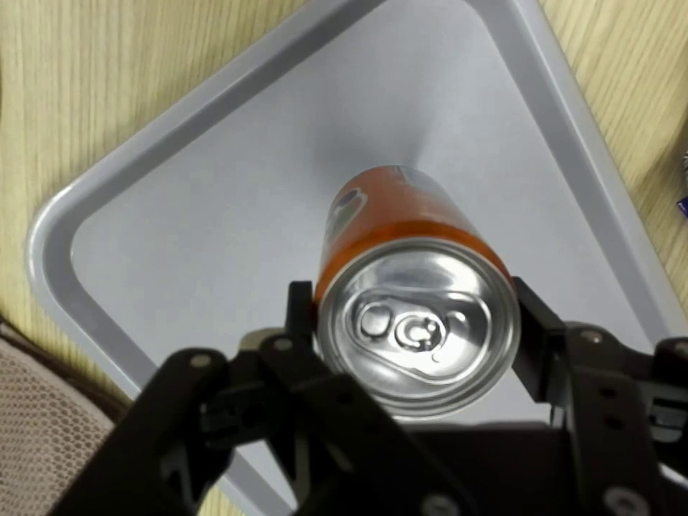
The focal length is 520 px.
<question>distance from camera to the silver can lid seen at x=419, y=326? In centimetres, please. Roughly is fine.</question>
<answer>About 15 centimetres</answer>
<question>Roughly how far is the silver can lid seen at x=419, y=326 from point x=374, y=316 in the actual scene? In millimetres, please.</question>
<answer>About 13 millimetres</answer>
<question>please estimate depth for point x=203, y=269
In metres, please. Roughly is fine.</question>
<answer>About 0.30 metres</answer>
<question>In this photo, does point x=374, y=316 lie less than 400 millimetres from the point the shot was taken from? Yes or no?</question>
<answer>Yes</answer>
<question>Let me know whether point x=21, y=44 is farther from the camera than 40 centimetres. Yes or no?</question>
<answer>No</answer>
